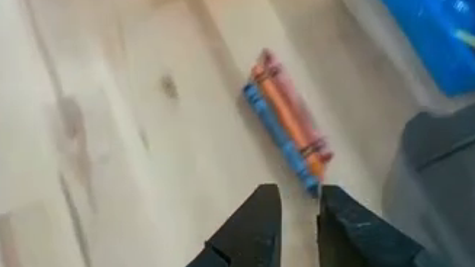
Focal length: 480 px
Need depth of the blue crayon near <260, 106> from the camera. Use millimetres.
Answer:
305 millimeters, roughly.
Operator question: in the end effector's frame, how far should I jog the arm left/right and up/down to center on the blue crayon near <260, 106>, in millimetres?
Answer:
Move 13 millimeters left and 37 millimeters down.
